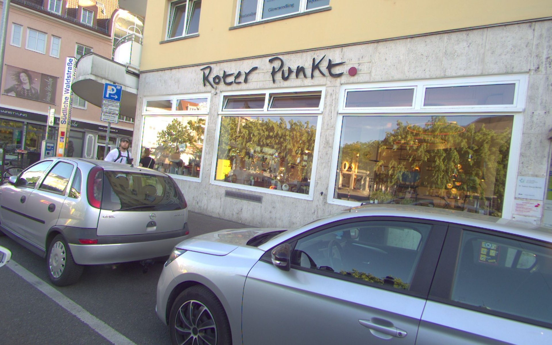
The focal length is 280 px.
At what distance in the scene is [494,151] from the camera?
7.95 meters

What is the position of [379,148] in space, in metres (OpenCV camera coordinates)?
(4.09, -1.22, 11.35)

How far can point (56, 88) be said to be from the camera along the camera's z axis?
22.4 metres

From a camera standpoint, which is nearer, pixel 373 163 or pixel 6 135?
pixel 373 163

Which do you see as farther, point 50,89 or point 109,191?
point 50,89

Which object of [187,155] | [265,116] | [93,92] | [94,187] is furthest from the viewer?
[93,92]

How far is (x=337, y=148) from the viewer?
640 centimetres

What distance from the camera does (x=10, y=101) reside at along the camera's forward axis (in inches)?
822

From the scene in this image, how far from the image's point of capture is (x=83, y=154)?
940 inches

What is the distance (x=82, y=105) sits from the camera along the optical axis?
23.8 meters

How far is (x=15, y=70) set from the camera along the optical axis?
20875 millimetres

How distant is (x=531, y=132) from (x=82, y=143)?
1117 inches

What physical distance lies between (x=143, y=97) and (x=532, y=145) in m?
10.7

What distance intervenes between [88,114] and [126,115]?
36.3 ft

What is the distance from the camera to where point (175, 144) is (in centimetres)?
1140

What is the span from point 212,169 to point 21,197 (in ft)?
15.4

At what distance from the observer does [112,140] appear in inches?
1043

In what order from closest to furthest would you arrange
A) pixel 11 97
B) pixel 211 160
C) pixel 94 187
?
pixel 94 187, pixel 211 160, pixel 11 97

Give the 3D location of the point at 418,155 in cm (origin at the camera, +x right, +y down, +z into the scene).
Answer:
(742, -126, 1493)

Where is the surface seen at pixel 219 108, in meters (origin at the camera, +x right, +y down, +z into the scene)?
(-1.68, -2.00, 8.23)

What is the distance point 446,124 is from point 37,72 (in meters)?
27.8

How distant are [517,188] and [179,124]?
1069 centimetres

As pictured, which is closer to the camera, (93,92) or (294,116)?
(294,116)
